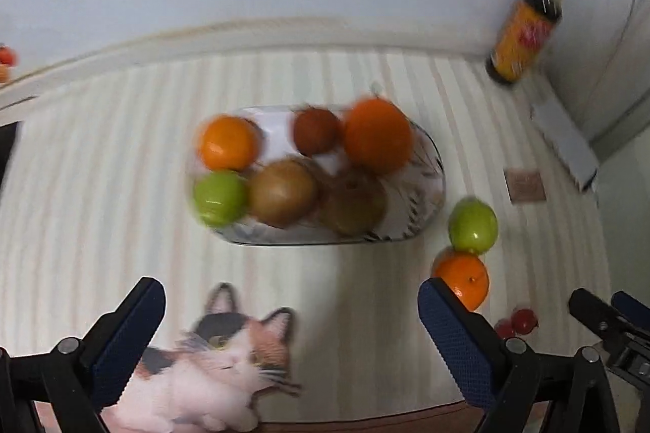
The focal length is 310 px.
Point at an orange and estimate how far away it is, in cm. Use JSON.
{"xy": [230, 141], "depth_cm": 29.3}
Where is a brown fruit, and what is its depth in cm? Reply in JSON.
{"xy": [283, 191], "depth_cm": 26.3}
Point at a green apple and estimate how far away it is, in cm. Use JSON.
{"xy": [474, 223], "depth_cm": 27.4}
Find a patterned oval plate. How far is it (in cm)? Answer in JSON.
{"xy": [415, 191], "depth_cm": 32.0}
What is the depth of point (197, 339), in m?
0.280
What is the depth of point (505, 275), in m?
0.289
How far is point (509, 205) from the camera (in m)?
0.320
